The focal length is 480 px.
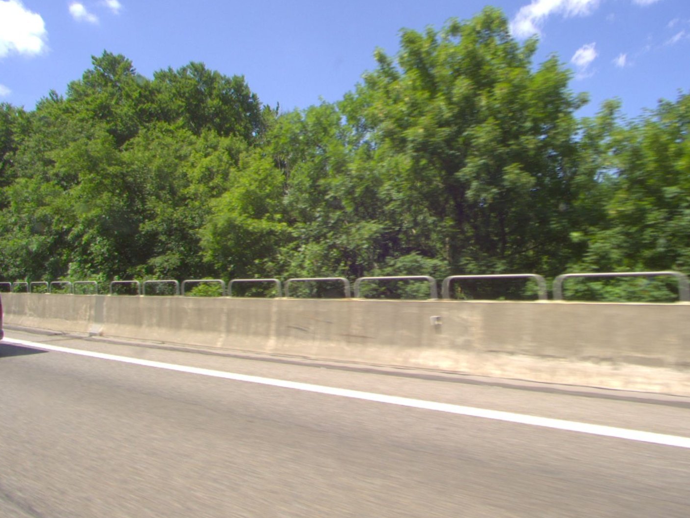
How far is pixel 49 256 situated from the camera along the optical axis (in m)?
34.9

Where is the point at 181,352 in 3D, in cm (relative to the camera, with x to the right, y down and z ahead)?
(-366, 203, 1108)

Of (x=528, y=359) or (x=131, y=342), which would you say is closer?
(x=528, y=359)

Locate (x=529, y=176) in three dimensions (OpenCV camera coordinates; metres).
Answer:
(5.04, -2.17, 12.92)

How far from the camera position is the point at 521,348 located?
7.23 m

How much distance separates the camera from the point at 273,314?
10.5 m

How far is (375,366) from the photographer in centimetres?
853

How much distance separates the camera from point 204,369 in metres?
8.71

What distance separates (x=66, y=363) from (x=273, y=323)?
13.2ft

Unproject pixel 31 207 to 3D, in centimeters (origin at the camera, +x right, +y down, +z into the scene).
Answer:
(-1870, -292, 3062)

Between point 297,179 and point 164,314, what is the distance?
1372cm

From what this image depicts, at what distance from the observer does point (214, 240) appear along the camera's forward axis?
19986mm

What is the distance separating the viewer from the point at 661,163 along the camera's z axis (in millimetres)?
10863

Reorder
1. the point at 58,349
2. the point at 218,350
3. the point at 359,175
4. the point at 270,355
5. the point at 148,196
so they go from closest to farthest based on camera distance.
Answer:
the point at 270,355 < the point at 218,350 < the point at 58,349 < the point at 359,175 < the point at 148,196

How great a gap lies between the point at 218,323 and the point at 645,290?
954cm

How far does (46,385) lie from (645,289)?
1106 cm

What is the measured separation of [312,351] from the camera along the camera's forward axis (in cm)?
961

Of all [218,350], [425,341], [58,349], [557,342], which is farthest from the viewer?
[58,349]

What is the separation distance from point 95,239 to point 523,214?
2424 cm

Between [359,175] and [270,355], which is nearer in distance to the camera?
[270,355]

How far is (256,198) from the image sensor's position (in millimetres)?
19932

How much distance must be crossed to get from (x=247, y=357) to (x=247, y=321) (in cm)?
110

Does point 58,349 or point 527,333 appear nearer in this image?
point 527,333
